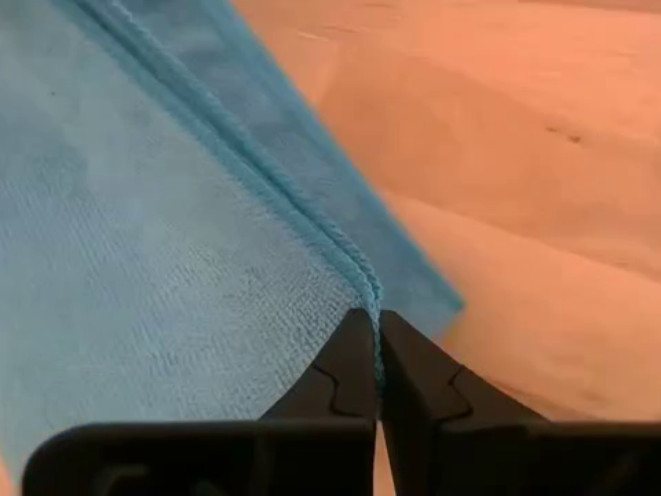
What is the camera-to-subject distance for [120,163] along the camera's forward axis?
0.169 metres

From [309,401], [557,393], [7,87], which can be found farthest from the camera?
[7,87]

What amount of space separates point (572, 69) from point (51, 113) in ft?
0.631

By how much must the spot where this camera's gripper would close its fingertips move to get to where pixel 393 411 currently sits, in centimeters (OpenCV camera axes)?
(-0.1, 1.2, -2.5)

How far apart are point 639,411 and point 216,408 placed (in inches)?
5.04

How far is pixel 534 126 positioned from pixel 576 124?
0.040ft

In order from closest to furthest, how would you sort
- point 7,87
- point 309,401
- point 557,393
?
1. point 309,401
2. point 557,393
3. point 7,87

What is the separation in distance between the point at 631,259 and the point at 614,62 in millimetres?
62

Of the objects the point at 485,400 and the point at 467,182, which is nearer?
the point at 485,400

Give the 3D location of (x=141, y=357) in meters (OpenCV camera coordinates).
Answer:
(-0.067, 0.039, 0.158)

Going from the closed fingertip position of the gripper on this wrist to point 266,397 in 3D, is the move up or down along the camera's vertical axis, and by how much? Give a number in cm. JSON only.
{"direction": "down", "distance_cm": 3.0}

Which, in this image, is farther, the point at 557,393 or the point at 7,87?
the point at 7,87

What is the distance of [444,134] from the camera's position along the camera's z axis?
147 mm

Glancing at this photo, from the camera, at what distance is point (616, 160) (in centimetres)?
13.2

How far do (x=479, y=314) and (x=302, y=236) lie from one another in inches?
2.46

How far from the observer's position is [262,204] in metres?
0.155

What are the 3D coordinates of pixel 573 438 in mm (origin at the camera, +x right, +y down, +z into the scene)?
(19, 15, 35)

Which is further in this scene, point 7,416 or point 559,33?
point 7,416

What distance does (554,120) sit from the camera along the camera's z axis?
138mm

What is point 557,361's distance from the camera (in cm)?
12.9

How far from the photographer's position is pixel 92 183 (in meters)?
0.171

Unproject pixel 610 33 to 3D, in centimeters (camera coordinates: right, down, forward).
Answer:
(8.8, -6.7, 13.7)

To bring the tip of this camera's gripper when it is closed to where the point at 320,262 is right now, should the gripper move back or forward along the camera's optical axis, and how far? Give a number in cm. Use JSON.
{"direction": "forward", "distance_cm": 3.9}

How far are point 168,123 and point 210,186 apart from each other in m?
0.031

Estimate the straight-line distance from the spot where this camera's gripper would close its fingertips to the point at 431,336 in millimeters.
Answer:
36

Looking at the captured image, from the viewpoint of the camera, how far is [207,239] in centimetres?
15.8

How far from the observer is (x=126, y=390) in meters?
0.158
